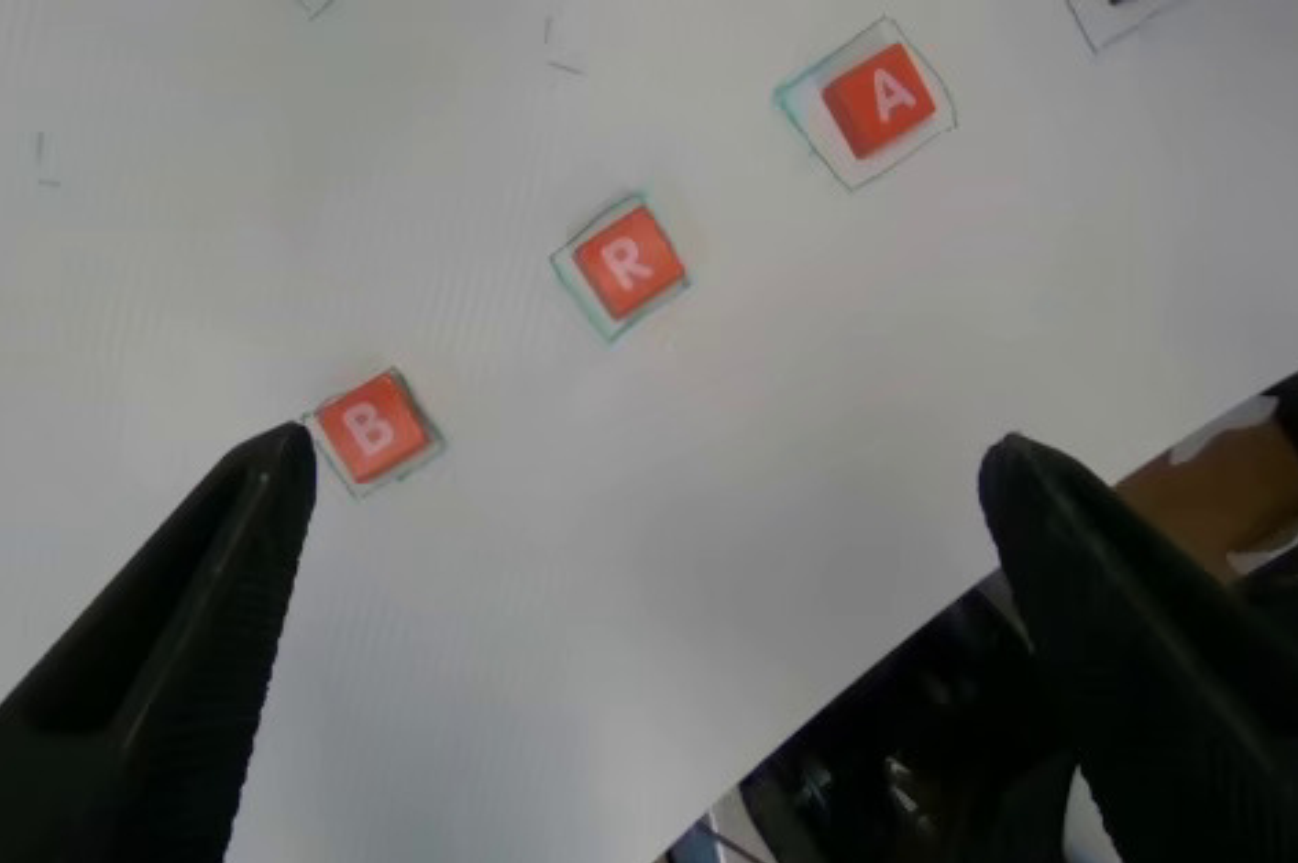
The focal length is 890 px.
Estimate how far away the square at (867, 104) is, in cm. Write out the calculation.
Real size ≈ 4.8 cm
Endpoints: (833, 53), (903, 158)
Size in the image = √((903 − 833)² + (158 − 53)²) = 126 px
Distance = focal length × real size / size in the image = 890 × 4.8 / 126 = 33.9 cm
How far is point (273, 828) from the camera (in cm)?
33.1
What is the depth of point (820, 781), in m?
0.85
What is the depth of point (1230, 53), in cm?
35.7
